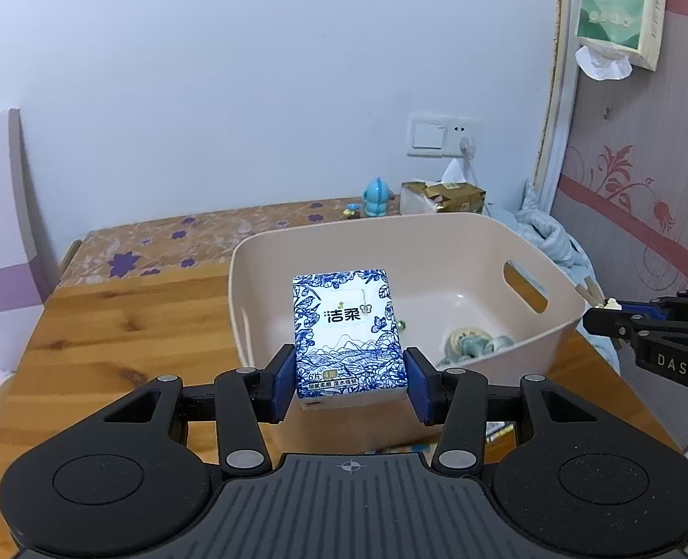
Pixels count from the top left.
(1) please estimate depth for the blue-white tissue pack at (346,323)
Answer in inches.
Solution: 5.9 in
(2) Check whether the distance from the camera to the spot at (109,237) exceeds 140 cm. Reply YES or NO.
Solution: NO
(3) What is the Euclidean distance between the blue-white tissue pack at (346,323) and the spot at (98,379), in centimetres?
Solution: 33.9 cm
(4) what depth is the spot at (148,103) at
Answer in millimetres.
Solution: 517 mm
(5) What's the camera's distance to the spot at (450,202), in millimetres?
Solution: 590 mm
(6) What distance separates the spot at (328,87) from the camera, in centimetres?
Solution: 59.9 cm
